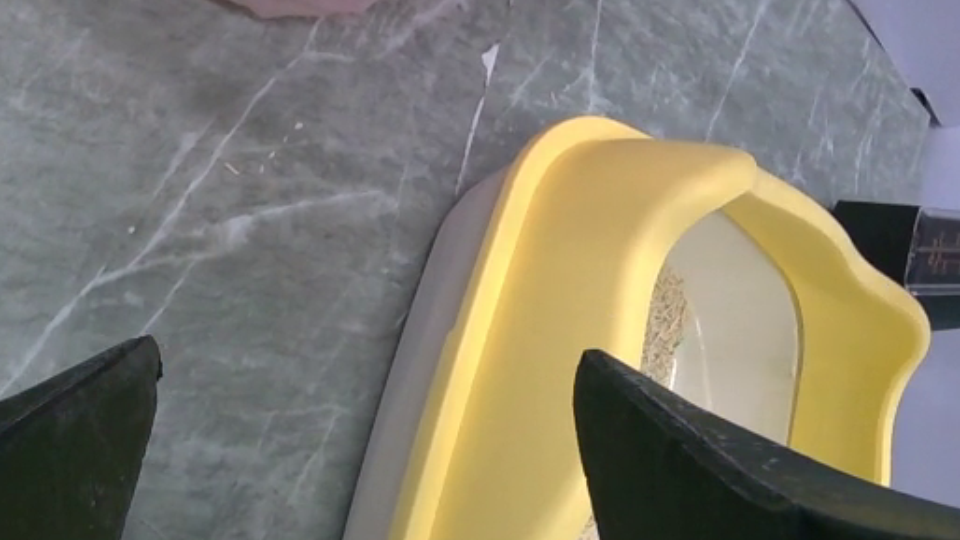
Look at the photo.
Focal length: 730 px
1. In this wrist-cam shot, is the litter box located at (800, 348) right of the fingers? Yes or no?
Yes.
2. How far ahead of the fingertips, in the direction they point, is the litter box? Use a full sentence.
Depth-wise, along the approach, the litter box lies in front of the fingers by 177 mm.
